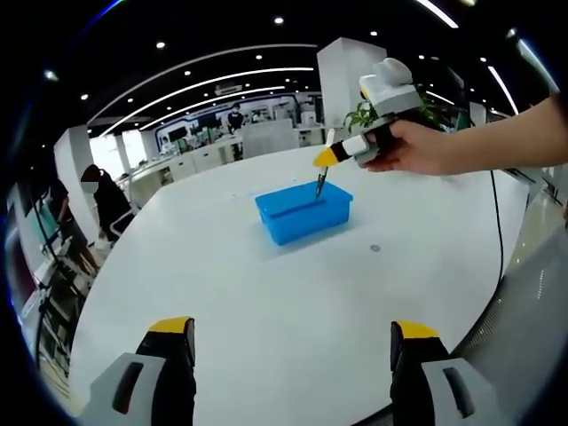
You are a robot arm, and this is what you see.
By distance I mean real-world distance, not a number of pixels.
Tell me the distance between pixel column 399, row 216 and pixel column 398, row 255. Answer: 13.1 cm
What's the distance to pixel column 362, row 201 from the camera position? Answer: 43.8 cm
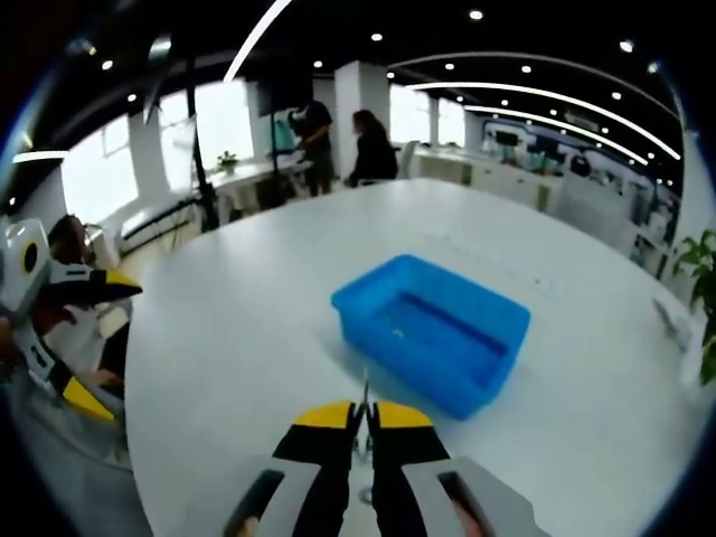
Tell me the distance between pixel column 429, row 278 and pixel column 180, row 292. Answer: 41.0 cm
What's the distance to pixel column 429, row 278 from the camera position? Answer: 27.4 cm
